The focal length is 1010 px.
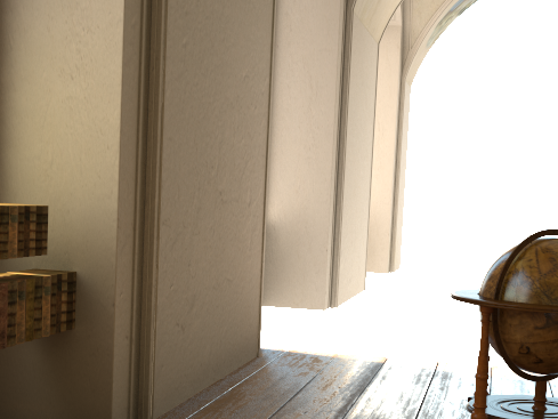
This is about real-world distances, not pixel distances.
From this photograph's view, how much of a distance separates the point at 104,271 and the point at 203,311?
169cm

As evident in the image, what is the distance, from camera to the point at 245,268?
916 cm

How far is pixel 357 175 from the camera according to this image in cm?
1584

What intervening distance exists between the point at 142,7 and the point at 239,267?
2981 mm

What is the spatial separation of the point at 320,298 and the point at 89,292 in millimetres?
7910

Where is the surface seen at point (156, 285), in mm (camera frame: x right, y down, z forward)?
(-812, 513, 6780)

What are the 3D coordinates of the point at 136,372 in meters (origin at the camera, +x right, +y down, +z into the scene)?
(-0.95, 1.09, 6.74)

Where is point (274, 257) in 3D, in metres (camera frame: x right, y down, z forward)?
(-0.06, 0.67, 14.18)

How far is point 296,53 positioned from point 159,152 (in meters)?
7.63

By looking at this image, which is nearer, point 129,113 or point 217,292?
point 129,113

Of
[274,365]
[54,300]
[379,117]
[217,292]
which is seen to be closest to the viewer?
[54,300]

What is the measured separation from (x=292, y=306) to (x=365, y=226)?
343cm

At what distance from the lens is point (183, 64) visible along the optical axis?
716cm

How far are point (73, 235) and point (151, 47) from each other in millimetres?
1324

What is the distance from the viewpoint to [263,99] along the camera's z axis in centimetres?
949

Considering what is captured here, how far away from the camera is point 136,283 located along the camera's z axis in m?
6.68

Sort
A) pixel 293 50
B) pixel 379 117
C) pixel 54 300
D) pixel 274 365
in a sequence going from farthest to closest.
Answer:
pixel 379 117 > pixel 293 50 > pixel 274 365 > pixel 54 300

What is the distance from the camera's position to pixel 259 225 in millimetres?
9599

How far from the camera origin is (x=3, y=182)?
255 inches

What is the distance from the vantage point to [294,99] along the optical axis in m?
14.1

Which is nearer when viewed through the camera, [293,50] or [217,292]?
[217,292]

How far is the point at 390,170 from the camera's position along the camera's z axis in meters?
21.7

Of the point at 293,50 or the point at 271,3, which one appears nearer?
the point at 271,3
